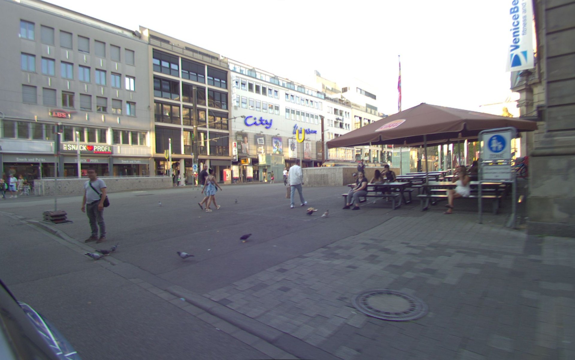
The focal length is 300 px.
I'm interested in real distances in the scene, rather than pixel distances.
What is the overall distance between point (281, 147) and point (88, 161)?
33.5 m

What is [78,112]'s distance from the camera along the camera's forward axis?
111ft

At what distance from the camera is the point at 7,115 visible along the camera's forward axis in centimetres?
2934

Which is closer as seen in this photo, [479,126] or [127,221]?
[479,126]

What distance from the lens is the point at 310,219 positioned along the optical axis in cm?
895

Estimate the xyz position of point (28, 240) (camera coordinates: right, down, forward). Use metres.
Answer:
(-6.14, 1.44, 7.20)

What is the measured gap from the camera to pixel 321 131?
204ft

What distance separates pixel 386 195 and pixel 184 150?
3750cm

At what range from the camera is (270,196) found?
16.8 metres

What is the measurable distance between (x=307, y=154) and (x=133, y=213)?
5609 cm

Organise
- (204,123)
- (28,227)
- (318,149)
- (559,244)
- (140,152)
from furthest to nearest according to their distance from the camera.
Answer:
(318,149)
(204,123)
(140,152)
(28,227)
(559,244)

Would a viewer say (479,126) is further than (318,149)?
No

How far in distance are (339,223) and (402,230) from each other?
175 cm

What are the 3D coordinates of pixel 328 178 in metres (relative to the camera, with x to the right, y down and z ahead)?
(3.35, 0.00, 22.29)

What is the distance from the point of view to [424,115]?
935cm

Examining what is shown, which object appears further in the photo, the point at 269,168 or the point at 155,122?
the point at 269,168

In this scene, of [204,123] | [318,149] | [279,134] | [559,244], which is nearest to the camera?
[559,244]

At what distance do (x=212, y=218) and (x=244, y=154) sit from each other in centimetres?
4302

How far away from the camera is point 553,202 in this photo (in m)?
5.56

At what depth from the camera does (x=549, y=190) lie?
5612 millimetres

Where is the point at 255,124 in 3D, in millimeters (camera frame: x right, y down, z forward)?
(-5034, -9665, 54284)

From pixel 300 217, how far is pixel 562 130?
6293 mm

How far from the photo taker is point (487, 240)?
5.99 metres
